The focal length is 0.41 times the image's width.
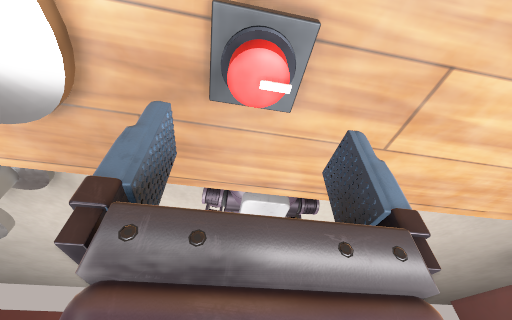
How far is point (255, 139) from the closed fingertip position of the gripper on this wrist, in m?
0.173

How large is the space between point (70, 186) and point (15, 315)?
6746mm

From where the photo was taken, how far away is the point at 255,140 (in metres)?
0.305

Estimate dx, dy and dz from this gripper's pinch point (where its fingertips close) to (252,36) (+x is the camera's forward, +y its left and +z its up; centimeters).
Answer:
(6.0, 0.4, 9.6)

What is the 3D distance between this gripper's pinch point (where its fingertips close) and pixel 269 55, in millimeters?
90

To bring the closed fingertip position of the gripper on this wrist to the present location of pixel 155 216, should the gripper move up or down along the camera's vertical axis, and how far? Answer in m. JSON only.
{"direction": "down", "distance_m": 0.026}

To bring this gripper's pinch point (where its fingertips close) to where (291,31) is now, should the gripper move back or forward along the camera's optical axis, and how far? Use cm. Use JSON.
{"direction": "forward", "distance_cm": 6.4}

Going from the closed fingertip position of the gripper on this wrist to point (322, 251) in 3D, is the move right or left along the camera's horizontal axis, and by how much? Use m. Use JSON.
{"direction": "right", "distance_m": 0.018}

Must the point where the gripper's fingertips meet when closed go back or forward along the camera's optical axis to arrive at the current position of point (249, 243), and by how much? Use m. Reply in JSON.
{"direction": "back", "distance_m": 0.069}

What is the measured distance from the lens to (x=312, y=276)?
59mm

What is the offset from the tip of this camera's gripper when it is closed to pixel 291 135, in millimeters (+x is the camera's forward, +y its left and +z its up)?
(167, -47, 23)

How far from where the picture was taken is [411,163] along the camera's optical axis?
1.107 ft

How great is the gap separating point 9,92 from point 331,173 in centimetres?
32.1

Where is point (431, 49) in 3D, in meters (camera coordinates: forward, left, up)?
(0.218, -0.172, 0.108)

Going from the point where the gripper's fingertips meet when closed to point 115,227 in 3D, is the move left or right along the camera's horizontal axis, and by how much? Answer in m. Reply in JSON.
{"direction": "left", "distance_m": 0.038}

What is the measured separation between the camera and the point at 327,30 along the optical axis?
206mm

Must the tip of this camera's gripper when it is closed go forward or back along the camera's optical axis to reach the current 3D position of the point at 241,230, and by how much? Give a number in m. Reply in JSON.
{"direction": "back", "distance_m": 0.067}

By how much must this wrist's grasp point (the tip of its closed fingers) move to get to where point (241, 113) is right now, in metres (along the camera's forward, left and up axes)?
(0.142, 0.019, 0.047)

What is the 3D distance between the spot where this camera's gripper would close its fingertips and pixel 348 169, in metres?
0.052

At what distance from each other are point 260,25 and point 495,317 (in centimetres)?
622.8
